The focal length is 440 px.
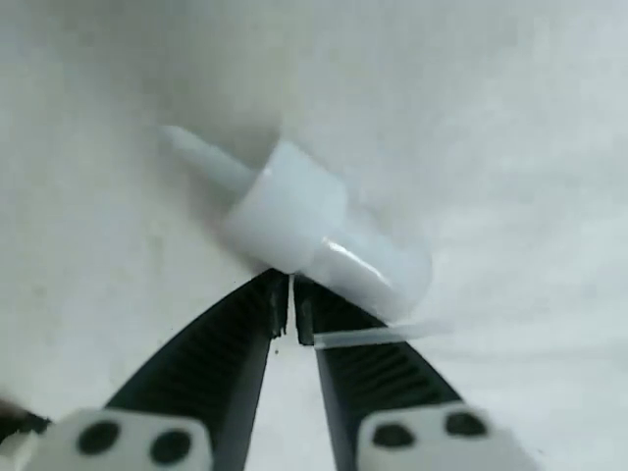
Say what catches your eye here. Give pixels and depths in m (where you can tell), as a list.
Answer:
- thin clear tube (377,337)
- counter (510,118): 0.096 m

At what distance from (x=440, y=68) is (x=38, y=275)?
141 millimetres

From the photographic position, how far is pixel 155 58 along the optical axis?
0.320ft

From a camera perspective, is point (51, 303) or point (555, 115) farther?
point (51, 303)

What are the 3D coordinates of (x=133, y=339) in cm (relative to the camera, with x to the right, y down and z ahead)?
(-6.6, 3.6, 15.6)

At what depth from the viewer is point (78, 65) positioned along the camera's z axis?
103mm

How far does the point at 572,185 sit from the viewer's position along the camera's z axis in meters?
0.103

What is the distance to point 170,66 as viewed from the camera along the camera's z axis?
9.8 centimetres

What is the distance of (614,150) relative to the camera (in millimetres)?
97

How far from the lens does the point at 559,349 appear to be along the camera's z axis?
0.431 feet

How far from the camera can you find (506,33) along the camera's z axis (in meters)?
0.087

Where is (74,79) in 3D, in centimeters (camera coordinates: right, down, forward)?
(-5.9, -3.7, 10.6)

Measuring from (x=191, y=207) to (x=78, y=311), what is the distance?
7.0cm

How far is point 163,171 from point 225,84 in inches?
1.23

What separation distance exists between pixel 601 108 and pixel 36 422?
245mm

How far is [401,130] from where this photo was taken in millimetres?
101

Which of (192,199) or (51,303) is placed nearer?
(192,199)

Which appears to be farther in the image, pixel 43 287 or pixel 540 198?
pixel 43 287
